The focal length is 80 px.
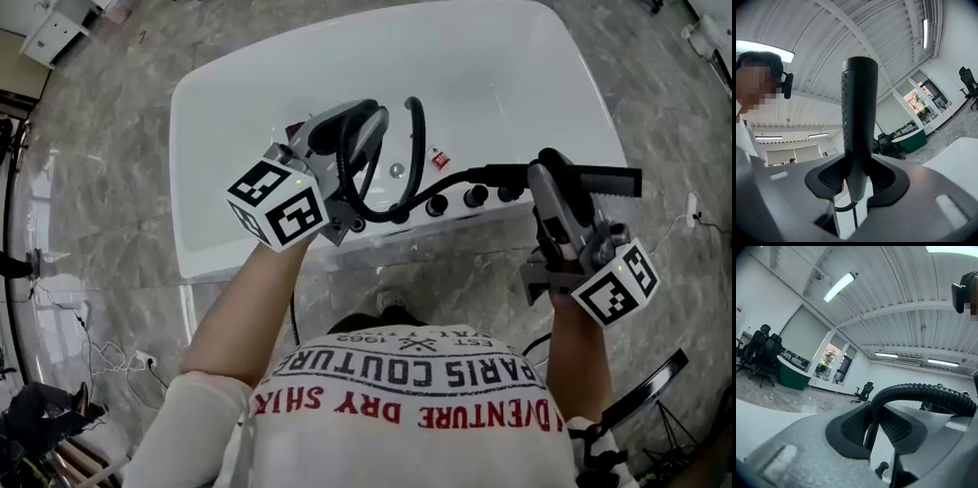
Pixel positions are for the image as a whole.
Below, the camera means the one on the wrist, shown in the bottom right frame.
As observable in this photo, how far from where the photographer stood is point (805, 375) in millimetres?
2189

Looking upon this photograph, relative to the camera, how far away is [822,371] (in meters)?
3.300

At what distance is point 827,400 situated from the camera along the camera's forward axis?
244.9 cm

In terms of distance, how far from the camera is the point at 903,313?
1.395m

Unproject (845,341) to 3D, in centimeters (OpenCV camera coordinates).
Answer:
(-57.0, -128.2, 377.0)

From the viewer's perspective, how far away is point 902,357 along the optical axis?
3008mm

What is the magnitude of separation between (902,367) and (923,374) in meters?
1.192

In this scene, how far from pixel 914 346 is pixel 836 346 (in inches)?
130.49

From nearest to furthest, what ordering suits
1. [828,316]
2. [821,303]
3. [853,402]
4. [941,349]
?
[941,349]
[821,303]
[828,316]
[853,402]

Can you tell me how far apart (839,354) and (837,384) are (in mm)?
1473

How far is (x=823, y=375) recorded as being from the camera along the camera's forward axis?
3.356m

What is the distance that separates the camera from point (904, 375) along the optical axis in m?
3.457

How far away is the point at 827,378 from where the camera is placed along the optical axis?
11.388 ft

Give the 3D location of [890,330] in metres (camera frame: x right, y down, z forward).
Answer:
(1.078, -1.216, 2.160)

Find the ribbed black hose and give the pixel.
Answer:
(927, 392)

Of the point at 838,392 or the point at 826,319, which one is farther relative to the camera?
the point at 838,392

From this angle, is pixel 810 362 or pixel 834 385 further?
pixel 834 385

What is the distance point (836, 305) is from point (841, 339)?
1.646m
